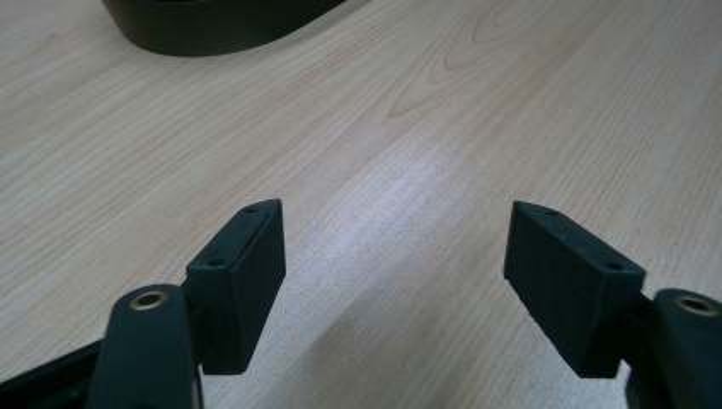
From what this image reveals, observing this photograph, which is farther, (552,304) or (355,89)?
(355,89)

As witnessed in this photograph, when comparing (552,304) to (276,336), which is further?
(276,336)

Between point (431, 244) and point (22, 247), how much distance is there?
0.160 meters

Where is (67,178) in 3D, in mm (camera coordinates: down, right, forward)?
(-12, -132, 165)

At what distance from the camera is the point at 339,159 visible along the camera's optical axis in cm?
16.3

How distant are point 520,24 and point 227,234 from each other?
213 mm

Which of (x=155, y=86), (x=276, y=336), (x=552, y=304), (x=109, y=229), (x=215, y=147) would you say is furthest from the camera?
(x=155, y=86)

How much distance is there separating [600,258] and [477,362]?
0.059m

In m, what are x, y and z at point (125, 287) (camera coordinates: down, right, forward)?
(0.030, -0.086, 0.134)

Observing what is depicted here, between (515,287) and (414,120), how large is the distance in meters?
0.101

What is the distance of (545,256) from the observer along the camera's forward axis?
0.081 metres

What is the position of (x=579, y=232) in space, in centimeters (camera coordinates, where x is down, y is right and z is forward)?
(0.6, 4.7, 7.9)

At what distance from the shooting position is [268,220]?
87 millimetres

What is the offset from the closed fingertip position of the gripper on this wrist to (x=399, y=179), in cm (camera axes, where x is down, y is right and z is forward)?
(-1.8, 0.6, 4.1)

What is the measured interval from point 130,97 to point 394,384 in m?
0.194

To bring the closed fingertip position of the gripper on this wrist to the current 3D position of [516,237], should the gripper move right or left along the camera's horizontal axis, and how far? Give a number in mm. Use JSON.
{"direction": "right", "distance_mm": 30}

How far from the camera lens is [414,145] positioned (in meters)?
0.165

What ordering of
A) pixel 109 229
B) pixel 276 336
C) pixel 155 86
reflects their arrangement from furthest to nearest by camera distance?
pixel 155 86, pixel 109 229, pixel 276 336

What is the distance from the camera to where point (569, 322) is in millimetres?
74

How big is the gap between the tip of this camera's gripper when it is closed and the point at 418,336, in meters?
0.036

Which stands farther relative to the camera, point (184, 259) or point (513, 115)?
point (513, 115)

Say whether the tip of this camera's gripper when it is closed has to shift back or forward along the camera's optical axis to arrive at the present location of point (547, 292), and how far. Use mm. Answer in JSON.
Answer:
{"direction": "back", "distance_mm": 32}

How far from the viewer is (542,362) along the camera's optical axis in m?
0.112

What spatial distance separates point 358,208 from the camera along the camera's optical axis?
0.485ft

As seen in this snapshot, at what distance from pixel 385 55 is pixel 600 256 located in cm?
16.8

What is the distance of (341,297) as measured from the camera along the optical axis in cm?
12.7

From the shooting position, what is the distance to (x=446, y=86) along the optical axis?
0.613 ft
